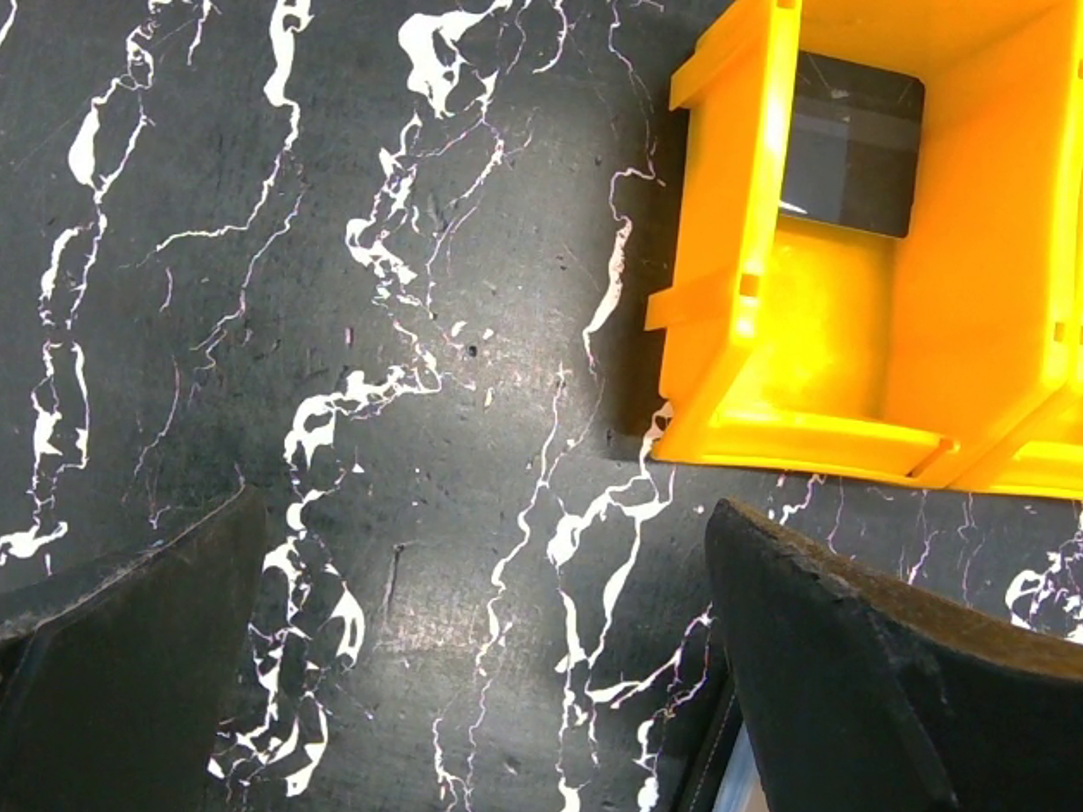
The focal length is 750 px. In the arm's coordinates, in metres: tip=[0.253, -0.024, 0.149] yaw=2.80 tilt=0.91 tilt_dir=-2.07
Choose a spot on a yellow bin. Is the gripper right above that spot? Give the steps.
Yellow bin: at (873, 352)
Going straight down, the gripper lands at: (415, 474)
Gap right in the picture ≈ 0.193 m
Gap up in the picture ≈ 0.049 m
Picture right, in the arm's axes = (cos(yaw), sin(yaw)) = (cos(2.80), sin(2.80)) = (-0.942, 0.335)
Picture up, in the arm's axes = (-sin(yaw), cos(yaw)) = (-0.335, -0.942)
Move = gap right × picture right + gap up × picture up = 0.193 × (-0.942, 0.335) + 0.049 × (-0.335, -0.942) = (-0.198, 0.018) m
Goal = tip + move = (0.253, -0.024) + (-0.198, 0.018) = (0.055, -0.006) m
Length of the move = √((-0.198)² + 0.018²) = 0.199 m
Lined up (within 0.02 m)? 0.199 ≥ 0.02, so no
